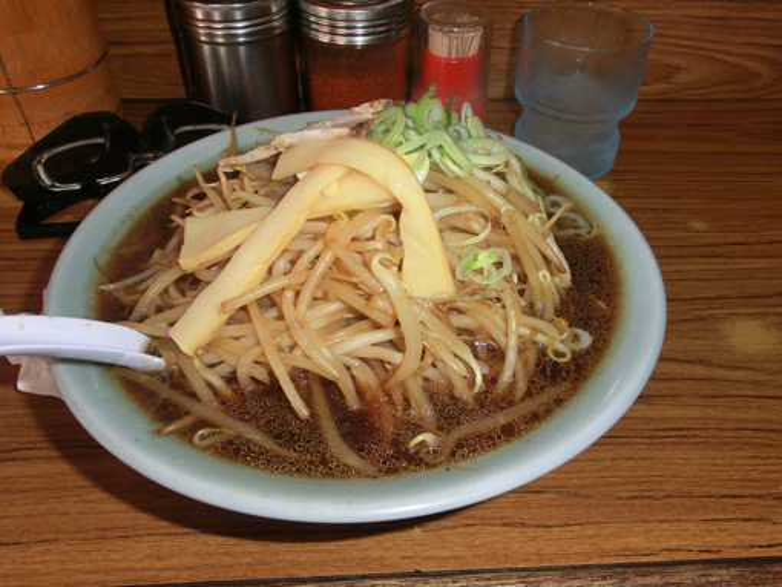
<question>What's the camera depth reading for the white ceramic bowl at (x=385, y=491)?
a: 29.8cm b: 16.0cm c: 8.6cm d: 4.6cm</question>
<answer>a</answer>
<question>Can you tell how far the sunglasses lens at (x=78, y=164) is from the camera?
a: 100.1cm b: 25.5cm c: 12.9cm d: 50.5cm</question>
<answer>d</answer>
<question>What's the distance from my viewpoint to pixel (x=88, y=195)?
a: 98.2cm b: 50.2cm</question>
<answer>b</answer>
